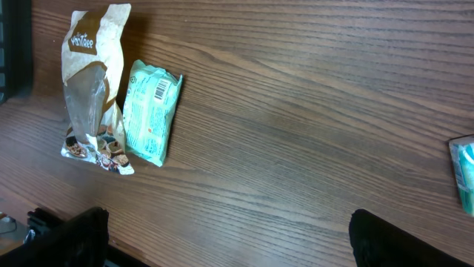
Query: Depth to the tan PanTree snack bag at (91, 55), please.
Result: 30.0 centimeters
Query: How much is the width of the teal packet at (153, 85)?
Result: 7.0 centimeters
Query: What's the overall length of the teal packet at (153, 85)?
Result: 12.4 centimeters
Query: Taking depth into account, what's the distance between the teal packet at (153, 85) and the tan PanTree snack bag at (91, 55)?
Result: 8.5 centimeters
Query: Guess how far the teal packet at (153, 85) is from the lens.
Result: 30.8 centimeters
